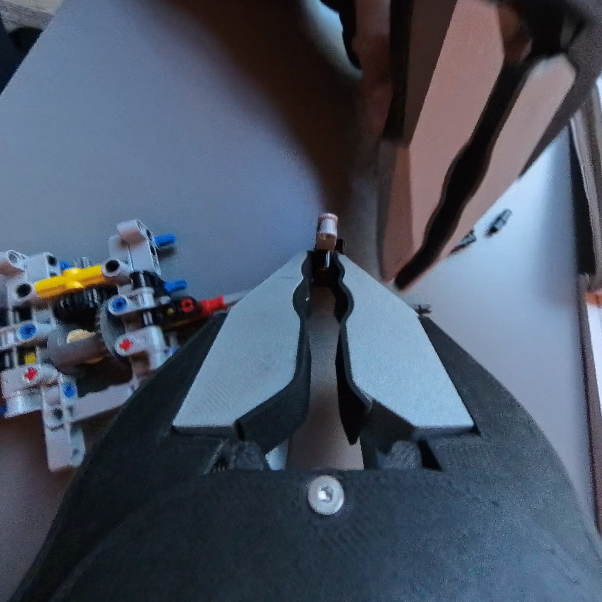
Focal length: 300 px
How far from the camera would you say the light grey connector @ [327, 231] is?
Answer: 4.4 inches
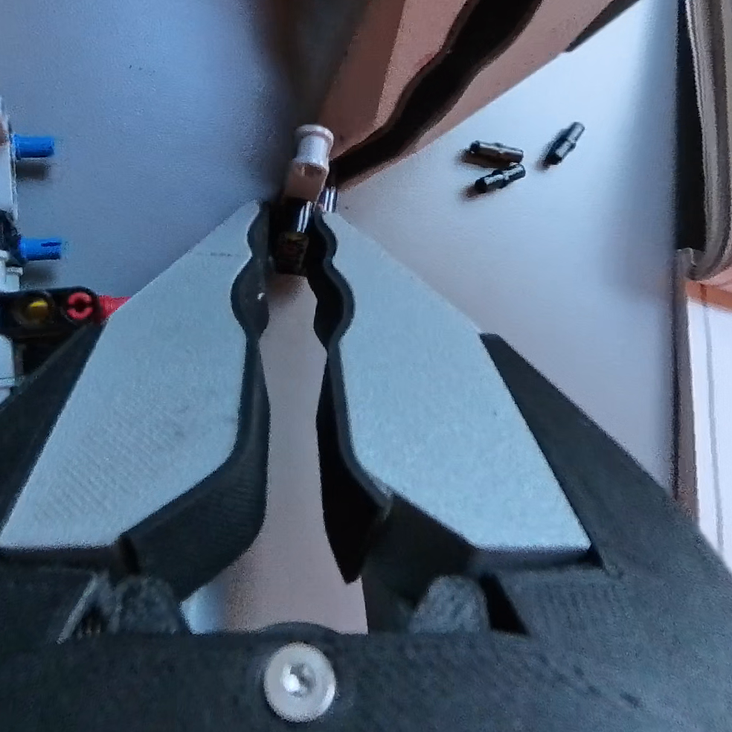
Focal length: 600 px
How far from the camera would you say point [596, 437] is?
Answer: 3.3 inches
